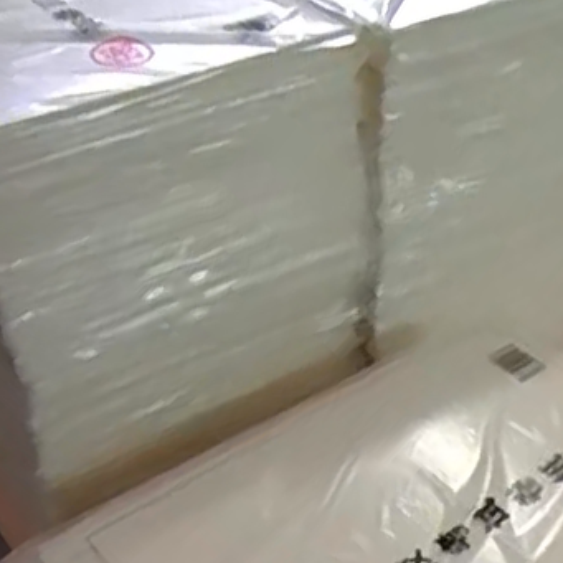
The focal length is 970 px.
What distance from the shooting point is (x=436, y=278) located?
772 millimetres

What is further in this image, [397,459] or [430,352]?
[430,352]

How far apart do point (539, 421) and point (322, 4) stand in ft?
0.994

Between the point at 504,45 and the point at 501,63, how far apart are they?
0.48 inches

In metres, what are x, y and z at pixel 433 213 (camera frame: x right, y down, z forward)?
(0.113, -0.049, 0.726)

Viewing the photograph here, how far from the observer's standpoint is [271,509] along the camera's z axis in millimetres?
575

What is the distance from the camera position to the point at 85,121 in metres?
0.545

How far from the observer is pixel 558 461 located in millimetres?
604

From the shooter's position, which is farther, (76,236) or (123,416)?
(123,416)

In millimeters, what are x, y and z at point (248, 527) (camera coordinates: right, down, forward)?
(-20, 146, 568)

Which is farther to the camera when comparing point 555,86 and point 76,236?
point 555,86

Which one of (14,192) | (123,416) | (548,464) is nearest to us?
(14,192)

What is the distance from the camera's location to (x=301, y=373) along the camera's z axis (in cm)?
75.3

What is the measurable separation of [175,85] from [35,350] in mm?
177

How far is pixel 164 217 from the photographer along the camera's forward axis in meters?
0.607

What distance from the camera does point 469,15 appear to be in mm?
645

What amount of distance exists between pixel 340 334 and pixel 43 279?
26.2 cm

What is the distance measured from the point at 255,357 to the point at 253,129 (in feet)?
0.597

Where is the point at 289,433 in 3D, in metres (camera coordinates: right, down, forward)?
(0.005, 0.099, 0.624)

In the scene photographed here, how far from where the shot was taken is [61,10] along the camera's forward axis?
0.657 m

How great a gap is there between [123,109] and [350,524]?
0.889 feet

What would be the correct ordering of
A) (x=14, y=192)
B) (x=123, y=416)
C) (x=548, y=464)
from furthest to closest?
1. (x=123, y=416)
2. (x=548, y=464)
3. (x=14, y=192)

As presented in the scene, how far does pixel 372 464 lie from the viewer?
601 mm
